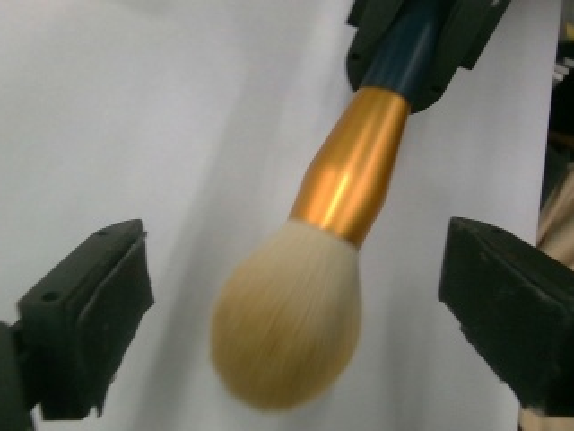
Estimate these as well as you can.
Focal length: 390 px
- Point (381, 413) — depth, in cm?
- Around 15.0 centimeters.
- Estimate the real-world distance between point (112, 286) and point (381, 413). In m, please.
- It's about 0.121 meters.
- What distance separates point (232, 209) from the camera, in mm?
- 160 millimeters.
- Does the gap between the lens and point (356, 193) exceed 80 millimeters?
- yes
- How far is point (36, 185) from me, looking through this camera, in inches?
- 5.6 inches, roughly.
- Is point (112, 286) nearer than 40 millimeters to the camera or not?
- no
